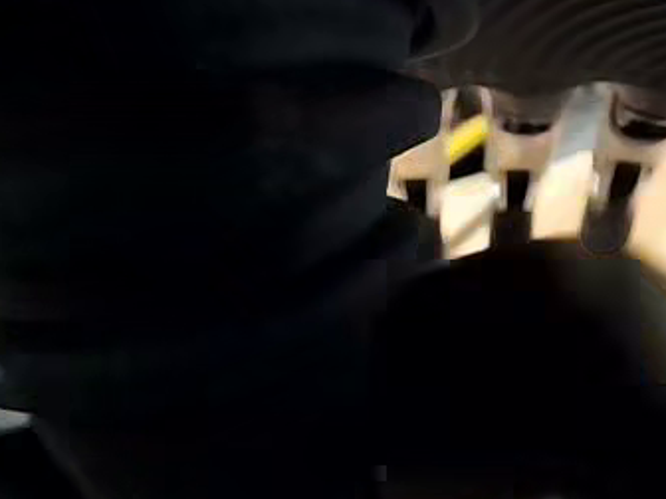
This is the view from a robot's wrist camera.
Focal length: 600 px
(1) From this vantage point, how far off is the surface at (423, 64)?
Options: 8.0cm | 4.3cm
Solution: 8.0cm
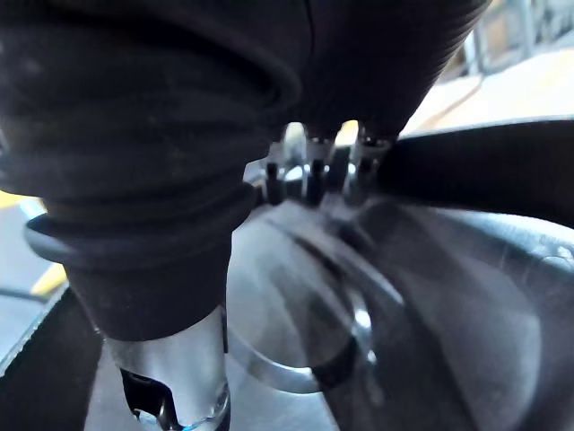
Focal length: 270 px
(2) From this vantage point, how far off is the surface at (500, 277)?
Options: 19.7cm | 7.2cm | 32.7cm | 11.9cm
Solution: 11.9cm
